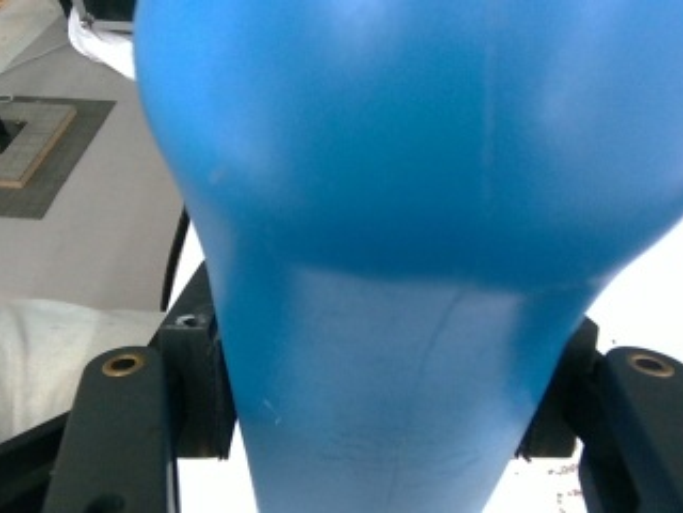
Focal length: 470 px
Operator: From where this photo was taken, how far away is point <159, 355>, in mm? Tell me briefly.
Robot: Point <159, 355> appears at a camera distance of 72mm.
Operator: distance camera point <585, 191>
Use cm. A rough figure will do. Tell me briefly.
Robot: From the viewpoint of this photo, point <585, 191> is 4cm away.
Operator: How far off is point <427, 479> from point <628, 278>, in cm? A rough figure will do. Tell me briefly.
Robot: Point <628, 278> and point <427, 479> sit about 34cm from each other.
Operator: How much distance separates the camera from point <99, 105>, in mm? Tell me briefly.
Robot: The estimated depth of point <99, 105> from the camera is 1586mm.
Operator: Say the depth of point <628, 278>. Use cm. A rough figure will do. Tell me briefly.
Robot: From where the picture was taken, point <628, 278> is about 35cm away.
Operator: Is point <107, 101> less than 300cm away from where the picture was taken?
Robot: Yes
